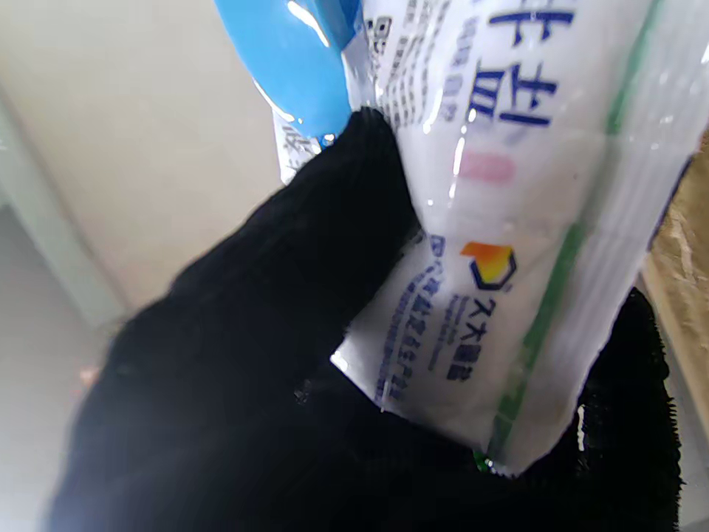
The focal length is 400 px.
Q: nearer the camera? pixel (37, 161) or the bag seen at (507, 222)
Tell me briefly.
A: the bag seen at (507, 222)
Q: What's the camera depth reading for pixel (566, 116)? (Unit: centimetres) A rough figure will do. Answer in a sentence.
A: Pixel (566, 116) sits about 6 centimeters away.
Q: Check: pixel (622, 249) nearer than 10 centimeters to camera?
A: yes
